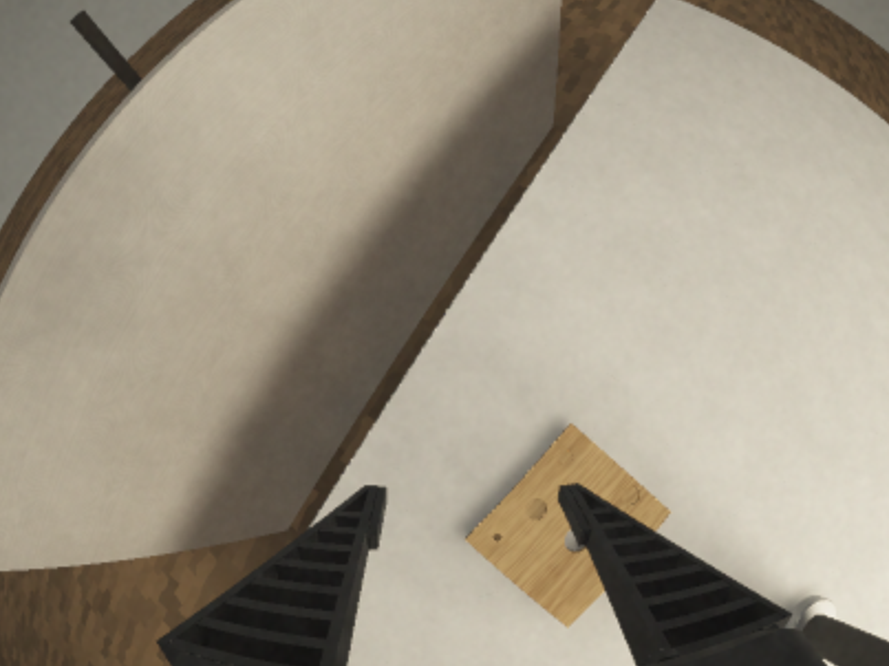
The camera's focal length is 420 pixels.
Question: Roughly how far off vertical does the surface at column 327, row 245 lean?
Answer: Roughly 0°.

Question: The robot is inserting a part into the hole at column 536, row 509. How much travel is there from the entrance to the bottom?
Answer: Roughly 0.2 in.

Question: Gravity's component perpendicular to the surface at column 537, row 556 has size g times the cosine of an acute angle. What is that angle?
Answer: Roughly 0°.

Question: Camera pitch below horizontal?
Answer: Roughly 70°.

